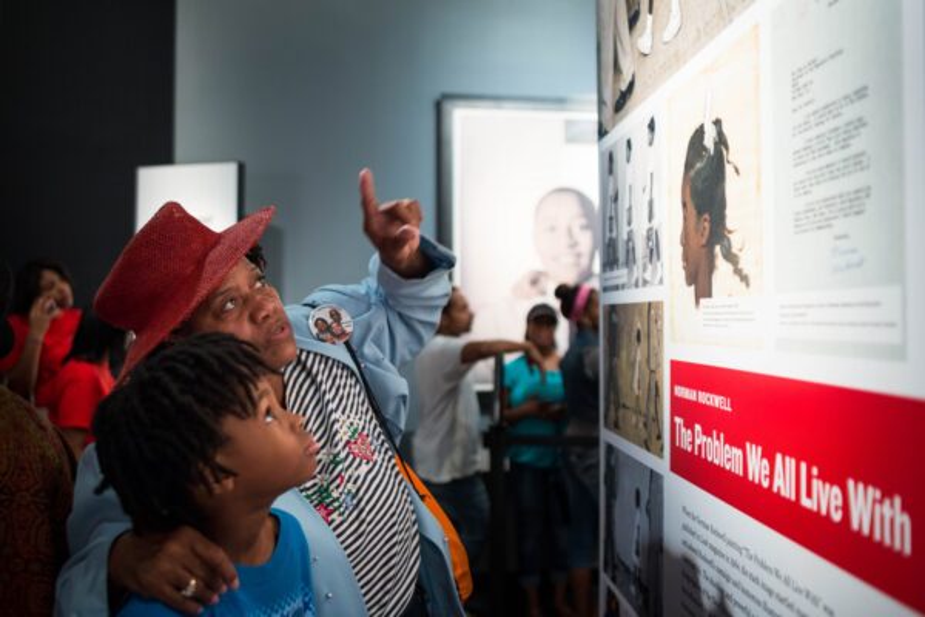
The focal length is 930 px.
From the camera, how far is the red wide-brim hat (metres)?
It's 1.4m away.
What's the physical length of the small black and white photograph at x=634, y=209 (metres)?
0.3m end to end.
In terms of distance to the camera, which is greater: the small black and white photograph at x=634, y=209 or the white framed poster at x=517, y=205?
The white framed poster, by depth.
